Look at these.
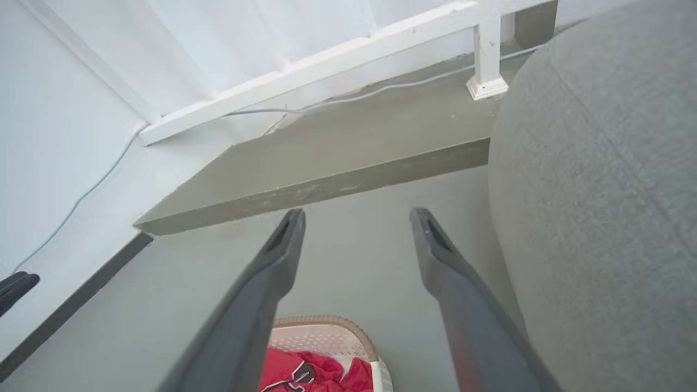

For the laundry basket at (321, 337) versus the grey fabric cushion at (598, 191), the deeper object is the laundry basket.
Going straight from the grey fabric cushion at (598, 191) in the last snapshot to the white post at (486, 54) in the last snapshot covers 47.0 centimetres.
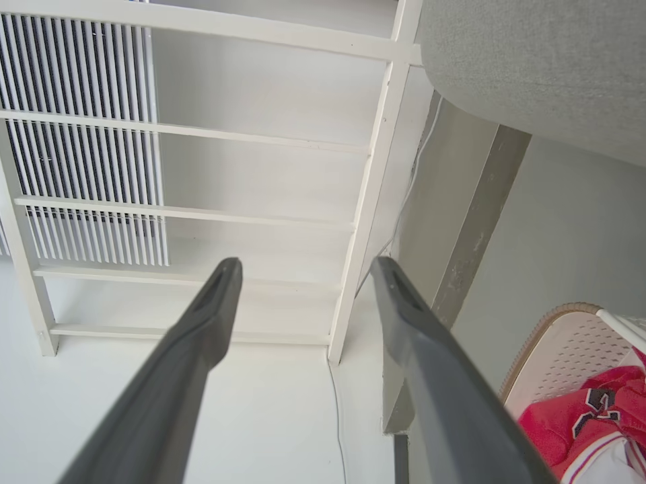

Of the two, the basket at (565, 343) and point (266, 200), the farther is point (266, 200).
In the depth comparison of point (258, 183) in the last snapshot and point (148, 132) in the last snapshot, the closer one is point (148, 132) in the last snapshot.
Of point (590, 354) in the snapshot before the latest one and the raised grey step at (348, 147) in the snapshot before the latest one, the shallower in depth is point (590, 354) in the snapshot before the latest one.
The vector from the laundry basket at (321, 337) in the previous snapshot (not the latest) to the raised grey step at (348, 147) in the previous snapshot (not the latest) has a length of 40.5 centimetres.
